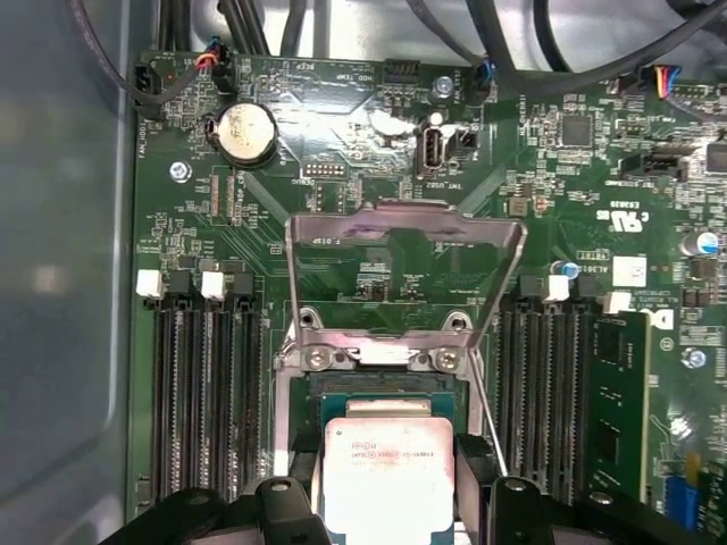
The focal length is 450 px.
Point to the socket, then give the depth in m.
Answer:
(341, 384), 0.156 m

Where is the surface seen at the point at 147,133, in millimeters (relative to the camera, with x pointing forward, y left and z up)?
(162, 78, 53)

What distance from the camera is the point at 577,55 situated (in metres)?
0.185

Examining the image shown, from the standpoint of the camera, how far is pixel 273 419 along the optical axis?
0.535ft

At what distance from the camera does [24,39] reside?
10.8cm

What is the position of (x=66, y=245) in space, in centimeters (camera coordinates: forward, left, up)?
(12.7, 8.4, 0.9)

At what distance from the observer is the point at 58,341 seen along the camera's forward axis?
4.90 inches

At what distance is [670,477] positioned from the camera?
171mm

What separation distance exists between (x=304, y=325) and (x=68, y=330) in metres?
0.073

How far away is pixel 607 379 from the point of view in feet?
0.508

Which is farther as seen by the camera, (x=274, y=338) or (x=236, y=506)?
(x=274, y=338)

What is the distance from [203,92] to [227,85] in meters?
0.011

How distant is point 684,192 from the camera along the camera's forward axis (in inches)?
6.81

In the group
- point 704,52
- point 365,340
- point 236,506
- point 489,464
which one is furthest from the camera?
point 704,52

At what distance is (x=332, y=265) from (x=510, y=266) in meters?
0.066

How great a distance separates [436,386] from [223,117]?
12.3 cm

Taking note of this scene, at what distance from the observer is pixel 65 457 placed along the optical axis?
0.129 metres

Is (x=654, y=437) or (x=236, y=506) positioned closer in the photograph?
(x=236, y=506)

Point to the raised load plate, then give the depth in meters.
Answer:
[403, 221], 0.166 meters
